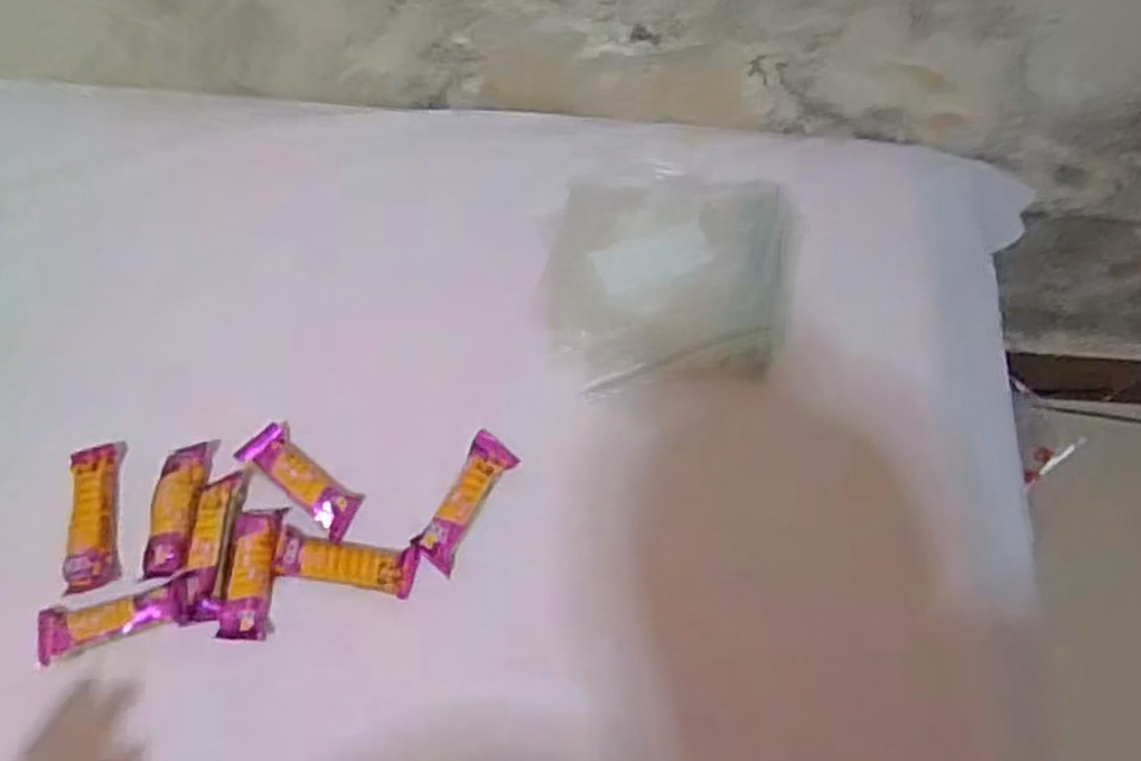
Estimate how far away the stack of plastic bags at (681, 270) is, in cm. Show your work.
Opposite edges: (543, 281), (787, 281)
True span ~ 17.6 cm
Span in pixels = 787 - 543 = 244 px
Focal length ~ 780 px
Distance from the camera = focal length * true span / span in pixels = 780 * 17.6 / 244 = 56.3 cm
